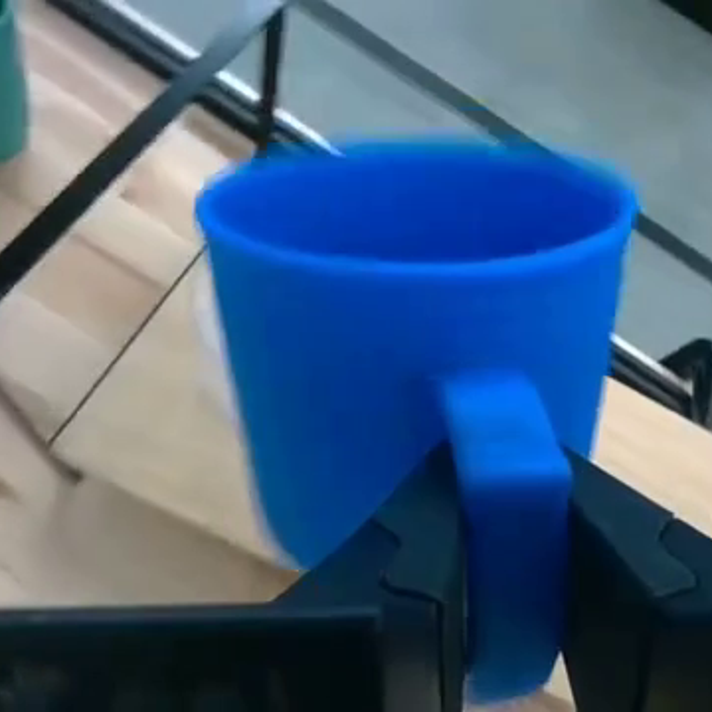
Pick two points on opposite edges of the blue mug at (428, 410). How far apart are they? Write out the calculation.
True size: about 7.0 cm
Opposite edges: (232, 377), (591, 439)
Size in the image = sqrt((591 - 232)^2 + (439 - 377)^2) = 364 px
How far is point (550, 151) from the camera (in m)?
1.87
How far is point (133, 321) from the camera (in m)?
0.39
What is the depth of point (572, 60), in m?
2.08
